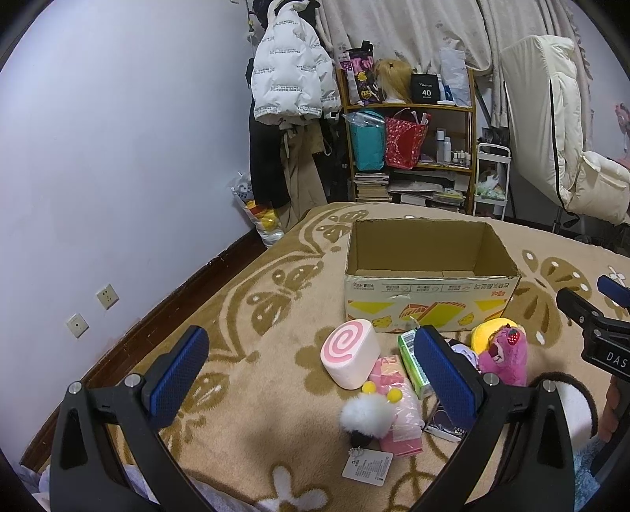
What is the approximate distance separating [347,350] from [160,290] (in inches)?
42.93

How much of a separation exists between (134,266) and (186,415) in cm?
91.2

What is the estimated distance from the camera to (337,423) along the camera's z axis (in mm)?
228

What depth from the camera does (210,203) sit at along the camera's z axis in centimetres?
119.5

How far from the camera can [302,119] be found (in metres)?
1.062

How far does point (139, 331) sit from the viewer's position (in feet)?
2.945

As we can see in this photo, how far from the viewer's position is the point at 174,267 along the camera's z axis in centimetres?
107.9

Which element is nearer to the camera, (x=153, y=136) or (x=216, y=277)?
(x=153, y=136)

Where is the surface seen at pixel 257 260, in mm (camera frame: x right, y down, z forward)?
(-130, 7, 578)

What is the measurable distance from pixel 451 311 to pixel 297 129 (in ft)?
3.742

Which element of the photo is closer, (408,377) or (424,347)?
(424,347)

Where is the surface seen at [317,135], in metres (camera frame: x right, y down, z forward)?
(0.034, -0.660, 1.205)

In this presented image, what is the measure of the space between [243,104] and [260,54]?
1.549ft

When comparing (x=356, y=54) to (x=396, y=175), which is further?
(x=396, y=175)

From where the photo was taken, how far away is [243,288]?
1.555ft

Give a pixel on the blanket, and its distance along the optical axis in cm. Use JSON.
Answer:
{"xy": [245, 394], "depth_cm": 27.1}

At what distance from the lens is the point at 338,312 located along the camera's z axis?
38.4 centimetres

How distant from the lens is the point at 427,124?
3.098 ft
